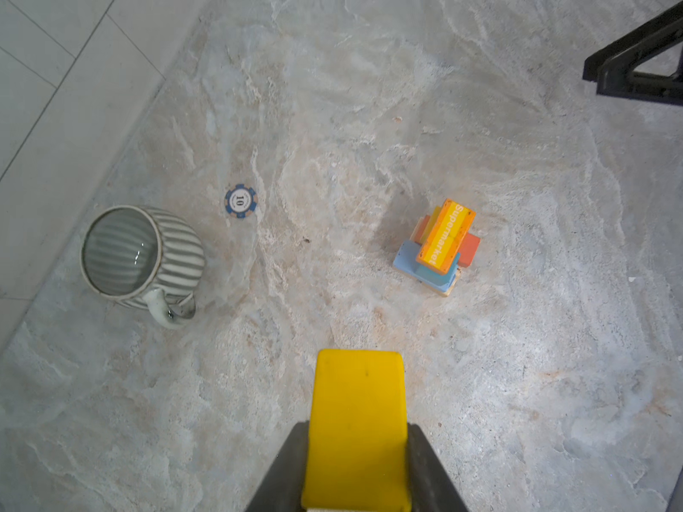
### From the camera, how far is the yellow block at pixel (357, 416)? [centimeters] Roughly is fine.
8 centimetres

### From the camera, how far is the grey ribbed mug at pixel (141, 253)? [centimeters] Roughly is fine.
31 centimetres

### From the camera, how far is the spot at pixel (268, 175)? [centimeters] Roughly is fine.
37 centimetres

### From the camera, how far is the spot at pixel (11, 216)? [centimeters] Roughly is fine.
35 centimetres

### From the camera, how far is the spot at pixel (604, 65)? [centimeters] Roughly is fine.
17 centimetres

